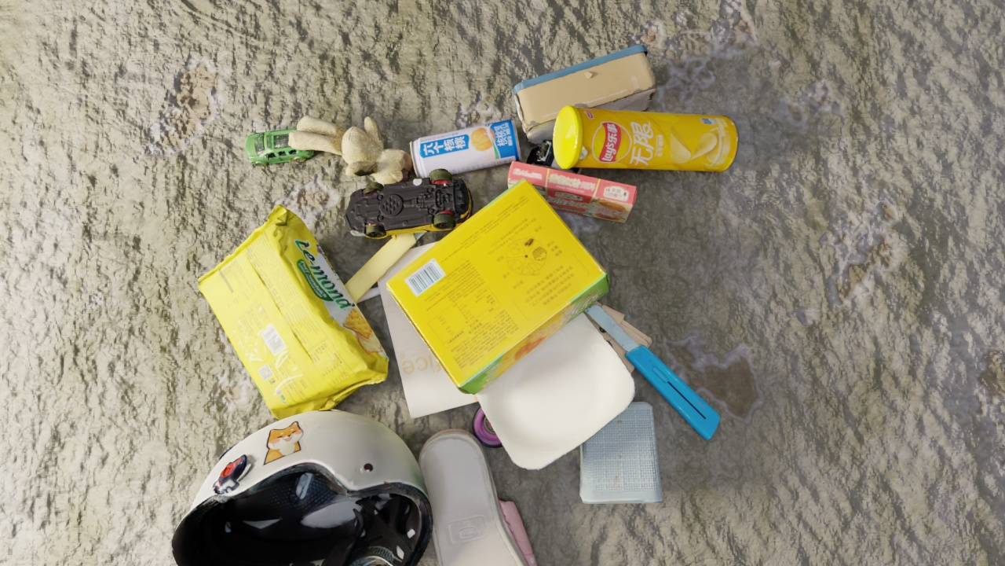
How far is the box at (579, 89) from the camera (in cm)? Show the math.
Opposite edges: (517, 115), (653, 73)
Actual size parallel to the image plane ≈ 17.5 cm
Size in the image = √((653 − 517)² + (115 − 73)²) = 142 px
Focal length ≈ 720 px
Depth = focal length × actual size ÷ size in the image = 720 × 17.5 ÷ 142 = 88.7 cm
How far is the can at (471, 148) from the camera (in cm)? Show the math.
Opposite edges: (412, 161), (517, 138)
Actual size parallel to the image plane ≈ 13.6 cm
Size in the image = √((517 − 412)² + (161 − 138)²) = 107 px
Depth = focal length × actual size ÷ size in the image = 720 × 13.6 ÷ 107 = 91.5 cm
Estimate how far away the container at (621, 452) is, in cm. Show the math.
Opposite edges: (633, 402), (633, 503)
Actual size parallel to the image plane ≈ 11.9 cm
Size in the image = 503 − 402 = 101 px
Depth = focal length × actual size ÷ size in the image = 720 × 11.9 ÷ 101 = 84.8 cm
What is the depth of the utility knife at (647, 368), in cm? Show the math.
Opposite edges: (590, 305), (715, 431)
Actual size parallel to the image plane ≈ 21.4 cm
Size in the image = √((715 − 590)² + (431 − 305)²) = 177 px
Depth = focal length × actual size ÷ size in the image = 720 × 21.4 ÷ 177 = 87.1 cm
